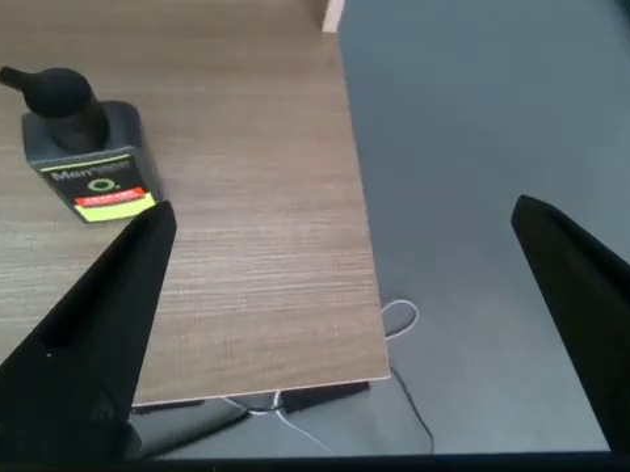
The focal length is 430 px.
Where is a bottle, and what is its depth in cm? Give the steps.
Location: (89, 159)
Edges: (27, 157), (138, 115)
Apparent size = sqrt((138 - 27)^2 + (157 - 115)^2) = 119 px
Physical size: about 6.5 cm
Depth = focal length * physical size / apparent size = 430 * 6.5 / 119 = 23.5 cm
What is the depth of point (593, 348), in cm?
8.9
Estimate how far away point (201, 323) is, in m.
0.30
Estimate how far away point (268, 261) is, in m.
0.32
